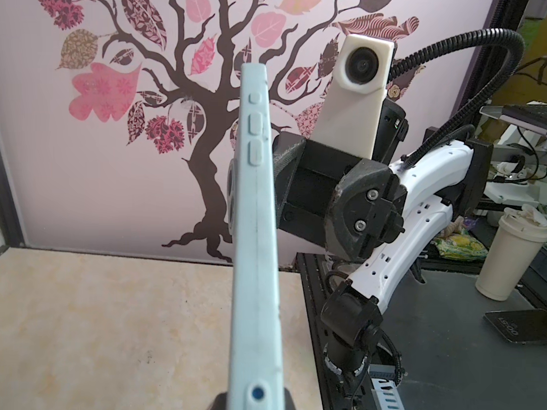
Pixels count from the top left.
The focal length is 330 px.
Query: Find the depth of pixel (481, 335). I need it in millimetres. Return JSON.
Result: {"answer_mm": 711}
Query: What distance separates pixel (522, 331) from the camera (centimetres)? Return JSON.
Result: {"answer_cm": 72.2}
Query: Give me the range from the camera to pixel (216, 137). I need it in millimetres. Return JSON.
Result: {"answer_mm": 766}
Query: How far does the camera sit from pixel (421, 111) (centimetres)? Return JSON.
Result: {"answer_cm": 79.5}
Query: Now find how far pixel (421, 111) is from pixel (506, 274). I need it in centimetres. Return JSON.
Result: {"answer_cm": 39.9}
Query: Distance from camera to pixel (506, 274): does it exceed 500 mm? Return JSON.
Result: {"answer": true}
